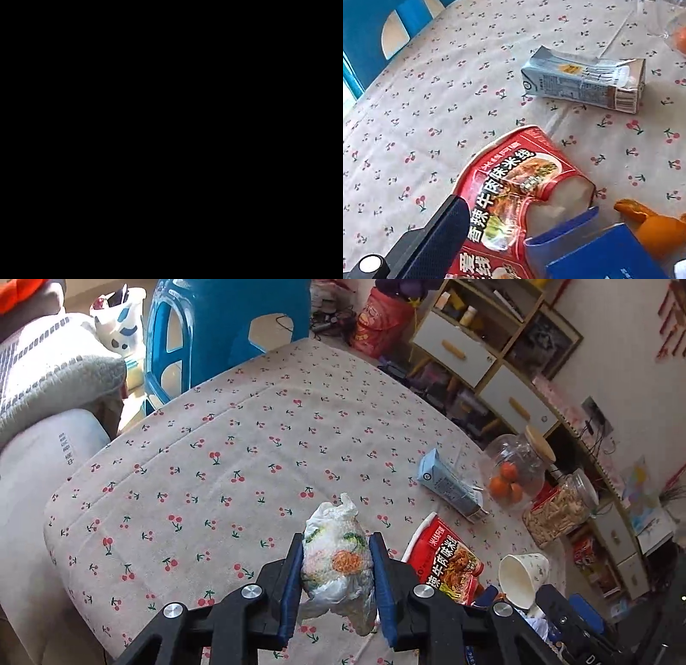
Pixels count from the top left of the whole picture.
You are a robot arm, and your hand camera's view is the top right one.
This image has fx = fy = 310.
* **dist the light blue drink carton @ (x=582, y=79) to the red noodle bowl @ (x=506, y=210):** 142 millimeters.
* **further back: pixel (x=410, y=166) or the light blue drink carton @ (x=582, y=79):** Pixel (x=410, y=166).
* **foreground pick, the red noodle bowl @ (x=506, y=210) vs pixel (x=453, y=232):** Pixel (x=453, y=232).
